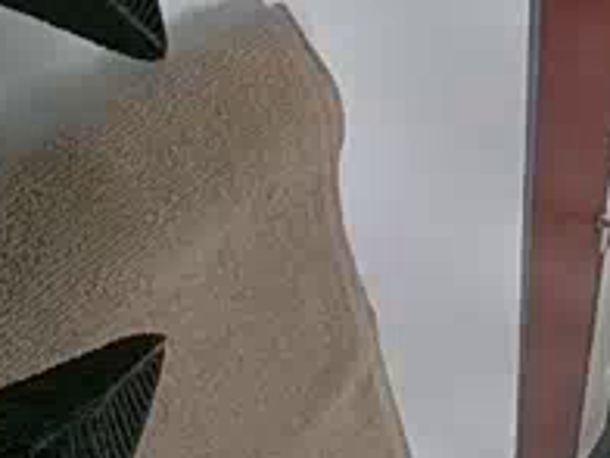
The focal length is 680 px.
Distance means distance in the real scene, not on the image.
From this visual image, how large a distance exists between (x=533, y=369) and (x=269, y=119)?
10.929ft

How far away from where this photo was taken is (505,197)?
48.8 centimetres

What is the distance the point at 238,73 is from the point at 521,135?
286 mm

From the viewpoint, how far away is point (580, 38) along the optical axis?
2.394 meters

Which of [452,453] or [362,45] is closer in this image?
[362,45]

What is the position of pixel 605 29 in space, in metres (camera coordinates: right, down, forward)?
(1.216, -0.812, 2.552)

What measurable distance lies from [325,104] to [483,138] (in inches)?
7.57

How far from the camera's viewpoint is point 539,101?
2.308 metres

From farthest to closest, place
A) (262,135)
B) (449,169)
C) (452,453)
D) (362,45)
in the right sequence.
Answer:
(452,453), (449,169), (362,45), (262,135)

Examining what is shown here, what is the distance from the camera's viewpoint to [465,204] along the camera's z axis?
44.7 cm

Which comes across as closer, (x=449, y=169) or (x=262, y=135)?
(x=262, y=135)

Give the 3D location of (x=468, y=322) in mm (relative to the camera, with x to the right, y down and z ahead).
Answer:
(127, 72, 512)

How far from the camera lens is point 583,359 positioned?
3984 mm

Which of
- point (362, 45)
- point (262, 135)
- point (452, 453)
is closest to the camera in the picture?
point (262, 135)

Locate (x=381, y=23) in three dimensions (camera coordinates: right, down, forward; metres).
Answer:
(0.037, -0.101, 0.324)

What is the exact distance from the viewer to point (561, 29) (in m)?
2.249

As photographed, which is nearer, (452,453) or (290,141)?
(290,141)

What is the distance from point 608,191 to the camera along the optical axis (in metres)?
3.258

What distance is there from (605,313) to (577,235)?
1159 millimetres

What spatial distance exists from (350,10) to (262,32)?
65 mm

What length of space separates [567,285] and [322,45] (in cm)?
326.0

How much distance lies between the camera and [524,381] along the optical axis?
323.3cm

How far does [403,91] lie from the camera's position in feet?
1.161
